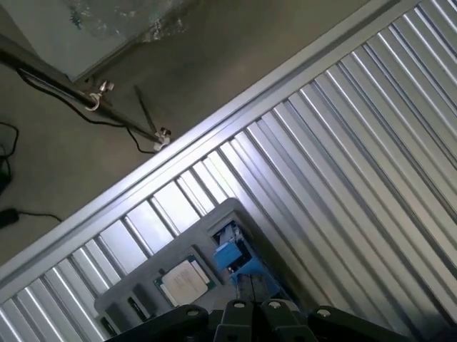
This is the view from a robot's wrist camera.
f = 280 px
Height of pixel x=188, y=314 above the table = 23.2 cm
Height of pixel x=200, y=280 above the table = 2.4 cm
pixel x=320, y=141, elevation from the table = 0.0 cm
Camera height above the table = 33.5 cm
